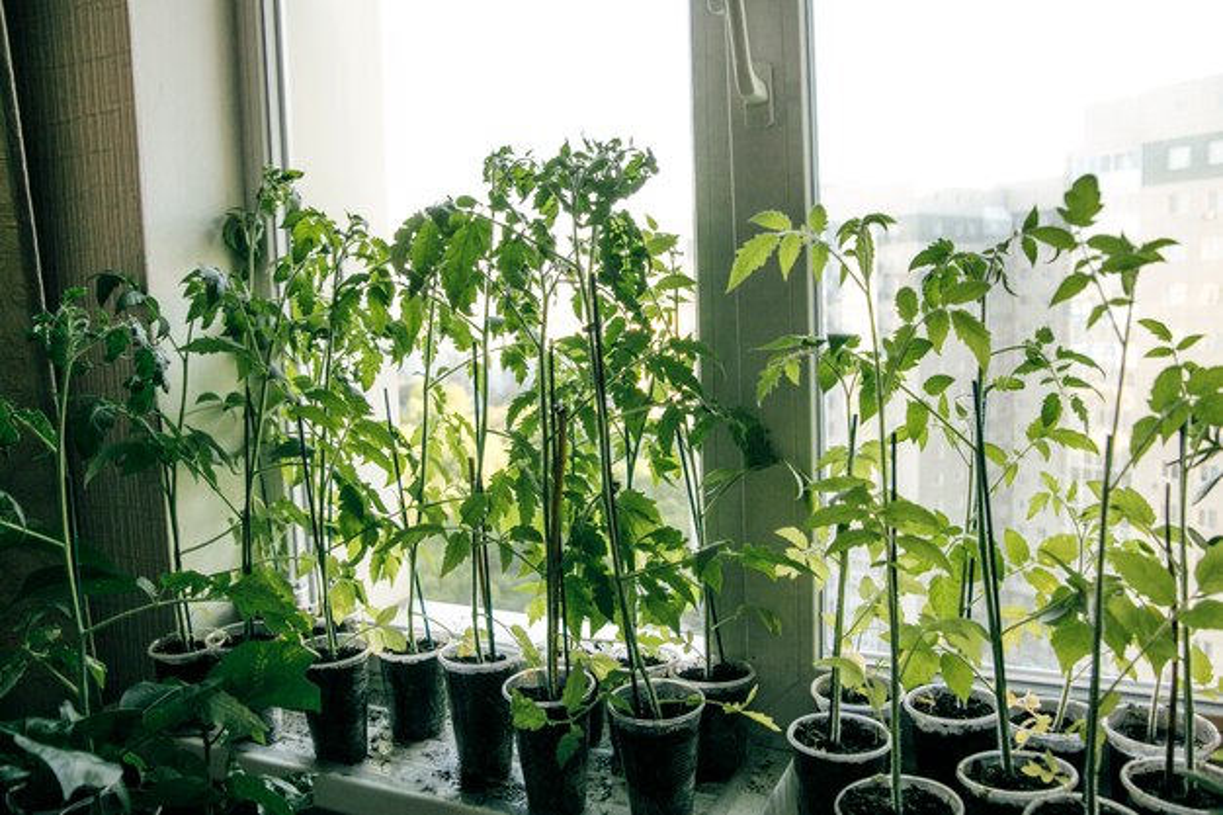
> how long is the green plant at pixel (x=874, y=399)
~15.5 inches
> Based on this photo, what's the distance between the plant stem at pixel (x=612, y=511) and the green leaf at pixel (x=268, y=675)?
~10.1 inches
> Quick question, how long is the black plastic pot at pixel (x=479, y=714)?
~4.5 inches
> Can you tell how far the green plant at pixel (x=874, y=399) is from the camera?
~34.0 inches
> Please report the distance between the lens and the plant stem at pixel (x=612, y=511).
~35.2 inches
